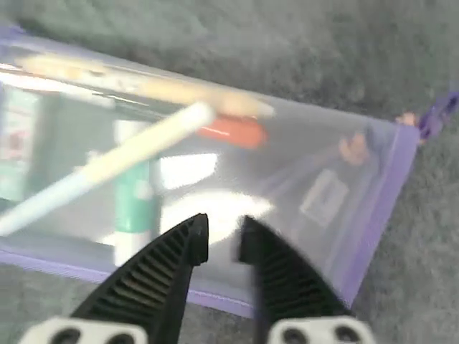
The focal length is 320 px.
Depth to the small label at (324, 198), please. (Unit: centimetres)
Depth: 19.9 cm.
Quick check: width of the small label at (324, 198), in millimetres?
I'd say 21 mm.
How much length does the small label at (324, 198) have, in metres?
0.029 m, roughly.
